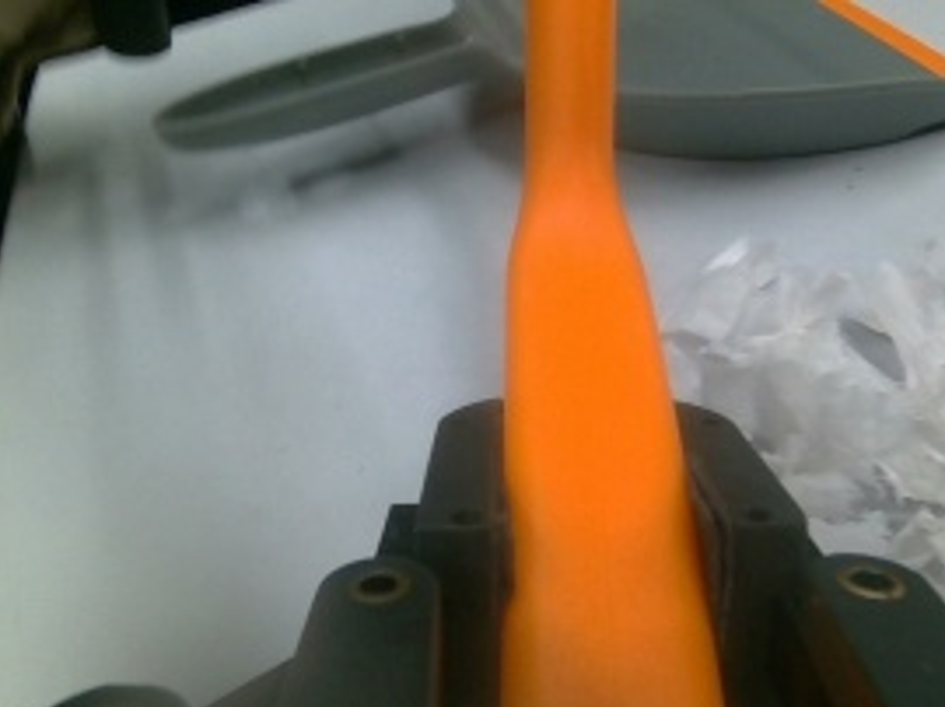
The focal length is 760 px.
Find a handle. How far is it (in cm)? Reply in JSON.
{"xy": [351, 78], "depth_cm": 23.9}
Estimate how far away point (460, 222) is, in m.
0.242
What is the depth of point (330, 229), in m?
0.251
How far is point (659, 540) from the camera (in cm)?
8.0
